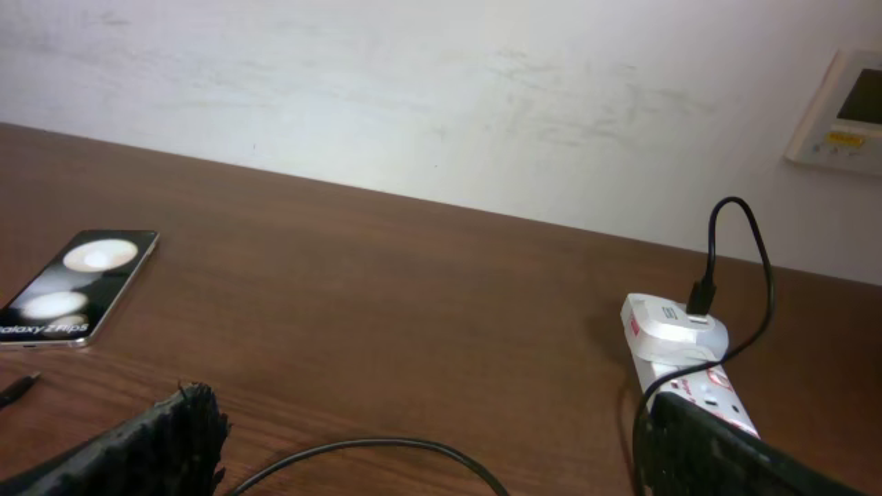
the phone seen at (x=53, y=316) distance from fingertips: 15 in
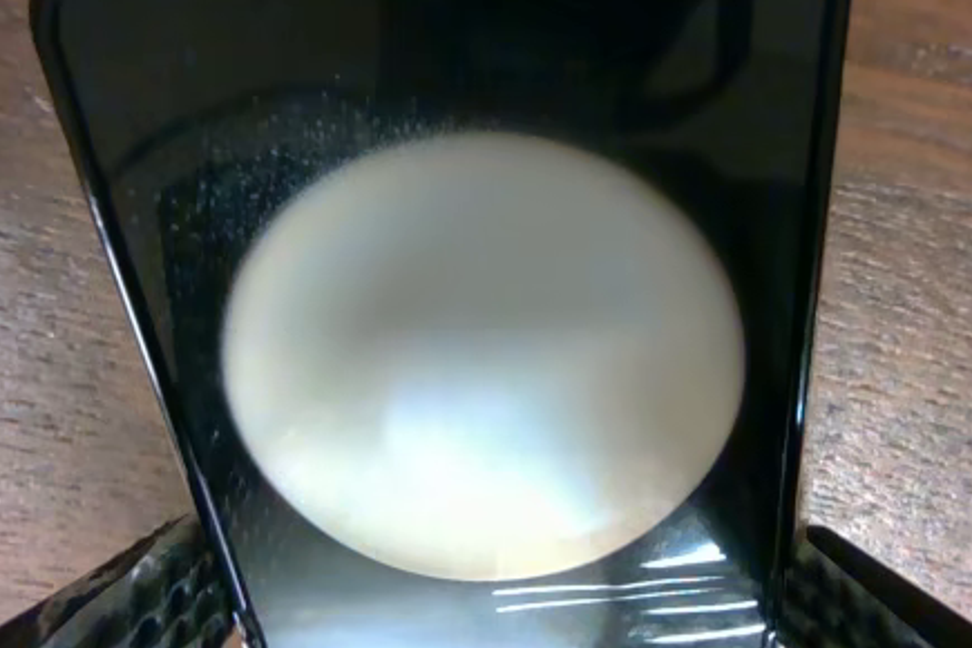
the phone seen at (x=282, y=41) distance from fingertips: 3 in
